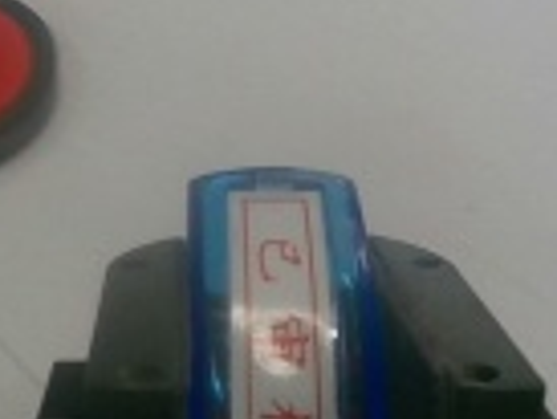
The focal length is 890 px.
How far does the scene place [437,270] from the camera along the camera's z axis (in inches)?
3.86

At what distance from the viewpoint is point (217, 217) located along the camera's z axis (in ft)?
0.333

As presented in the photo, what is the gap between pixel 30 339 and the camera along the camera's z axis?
214 millimetres

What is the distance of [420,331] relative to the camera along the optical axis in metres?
0.085

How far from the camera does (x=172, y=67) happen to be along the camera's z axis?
0.273 m

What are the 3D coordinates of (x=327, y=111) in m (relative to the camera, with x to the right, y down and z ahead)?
(0.014, -0.029, 0.267)

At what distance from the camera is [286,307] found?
9.3cm

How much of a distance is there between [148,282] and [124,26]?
201mm

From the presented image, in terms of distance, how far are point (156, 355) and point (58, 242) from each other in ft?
0.523

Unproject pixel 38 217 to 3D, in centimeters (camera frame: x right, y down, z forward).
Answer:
(-6.5, 0.2, 23.6)

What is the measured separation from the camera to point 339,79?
276 millimetres

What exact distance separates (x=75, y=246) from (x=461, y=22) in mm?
146

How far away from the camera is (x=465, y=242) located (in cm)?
24.4

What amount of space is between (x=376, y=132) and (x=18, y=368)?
123 millimetres

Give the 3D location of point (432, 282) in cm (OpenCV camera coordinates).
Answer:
(1.6, 0.8, 9.5)

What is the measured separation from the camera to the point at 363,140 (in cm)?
26.2
